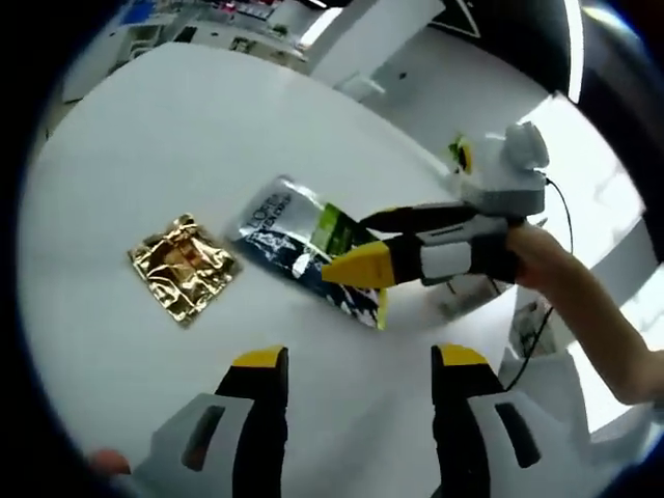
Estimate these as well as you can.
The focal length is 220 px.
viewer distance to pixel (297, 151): 27 cm
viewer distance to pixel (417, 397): 17 cm
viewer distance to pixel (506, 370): 31 cm
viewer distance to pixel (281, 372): 8 cm
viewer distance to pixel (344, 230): 24 cm
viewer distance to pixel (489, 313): 41 cm
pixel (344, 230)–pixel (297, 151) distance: 14 cm
